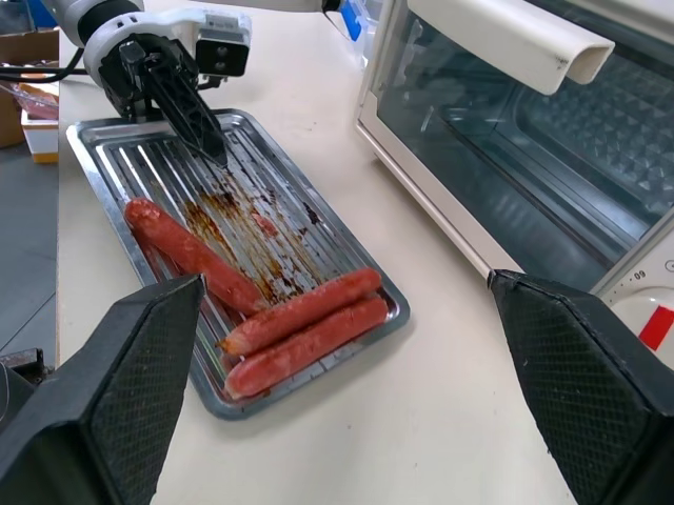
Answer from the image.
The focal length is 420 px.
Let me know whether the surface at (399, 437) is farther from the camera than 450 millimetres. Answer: No.
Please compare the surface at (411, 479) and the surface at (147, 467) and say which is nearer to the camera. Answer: The surface at (147, 467).
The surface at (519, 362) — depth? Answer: About 88 millimetres.
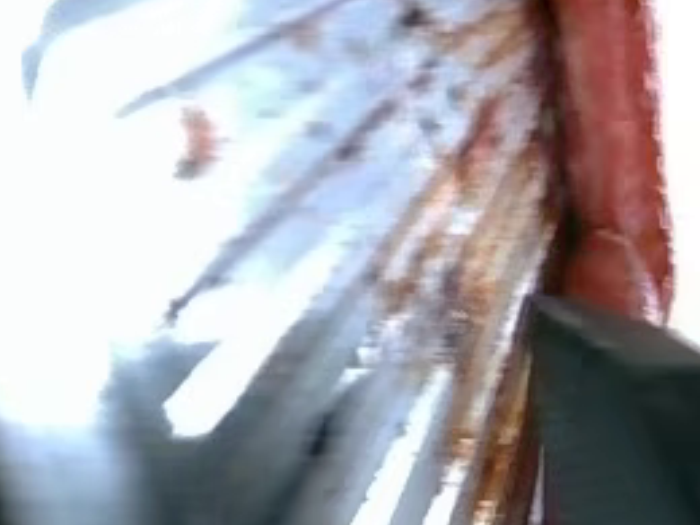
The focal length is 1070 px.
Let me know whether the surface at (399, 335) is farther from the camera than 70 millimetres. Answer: Yes.
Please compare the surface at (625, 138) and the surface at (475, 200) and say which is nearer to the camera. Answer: The surface at (475, 200).
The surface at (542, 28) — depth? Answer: About 195 millimetres.
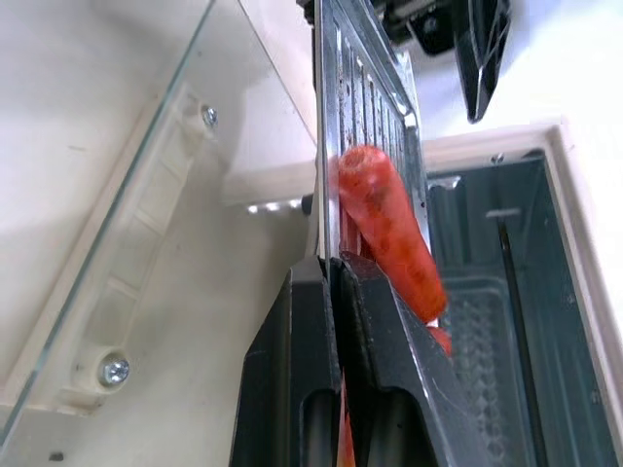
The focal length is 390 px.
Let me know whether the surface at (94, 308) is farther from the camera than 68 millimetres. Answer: Yes.
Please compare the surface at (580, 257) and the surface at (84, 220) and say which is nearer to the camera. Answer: The surface at (84, 220).
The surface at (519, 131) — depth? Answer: About 249 millimetres.
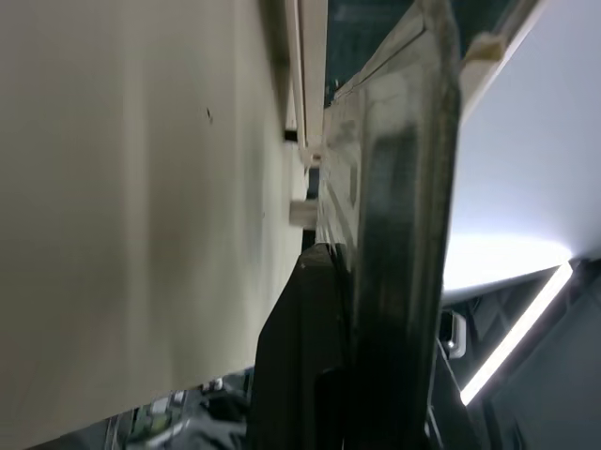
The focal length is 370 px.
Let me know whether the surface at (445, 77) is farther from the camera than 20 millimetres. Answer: Yes.
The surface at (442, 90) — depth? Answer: About 48 millimetres.
